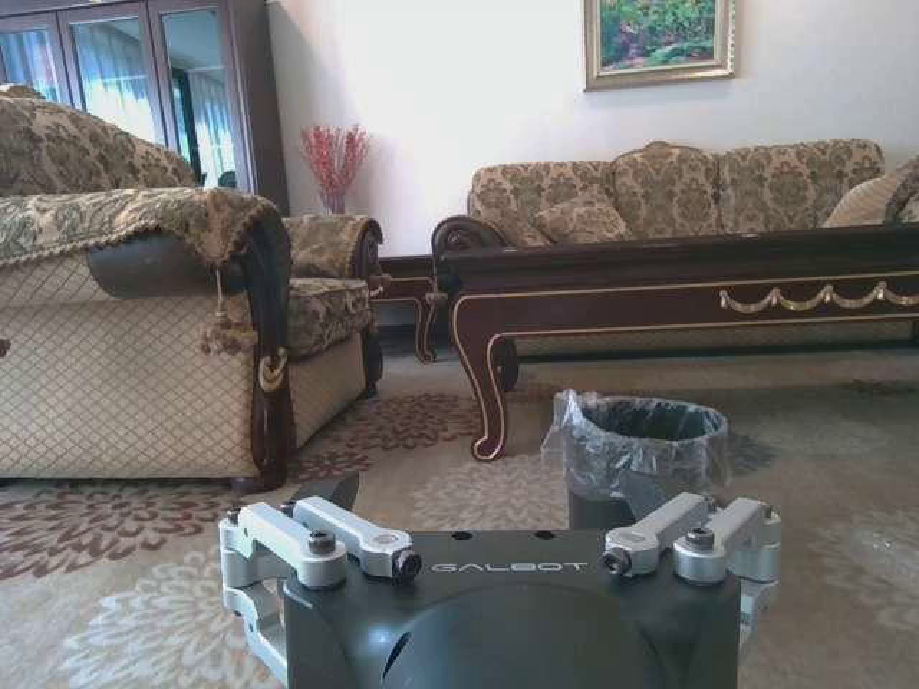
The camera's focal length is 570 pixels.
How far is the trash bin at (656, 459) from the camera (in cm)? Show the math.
Physical size ~ 21.5 cm
Edge pixels: (560, 459), (727, 459)
Size in pixels = 727 - 560 = 167 px
Distance = focal length * physical size / size in pixels = 570 * 21.5 / 167 = 73.4 cm
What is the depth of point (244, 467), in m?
1.23
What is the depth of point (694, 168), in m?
2.88
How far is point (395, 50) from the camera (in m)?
3.20
